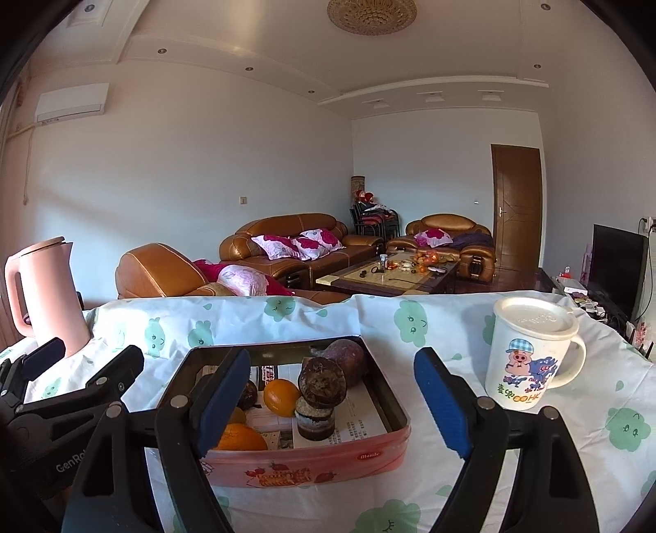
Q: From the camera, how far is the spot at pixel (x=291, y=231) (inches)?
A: It's roughly 120.1 inches from the lens.
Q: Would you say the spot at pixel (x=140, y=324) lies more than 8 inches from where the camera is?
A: yes
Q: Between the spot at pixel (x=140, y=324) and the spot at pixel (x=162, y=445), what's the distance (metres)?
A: Best guess: 0.378 metres.
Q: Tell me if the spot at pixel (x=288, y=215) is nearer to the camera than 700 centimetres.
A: yes
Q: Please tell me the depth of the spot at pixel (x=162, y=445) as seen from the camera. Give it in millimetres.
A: Depth: 48 millimetres.
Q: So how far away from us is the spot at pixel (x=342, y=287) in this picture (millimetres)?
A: Looks like 1648 millimetres.
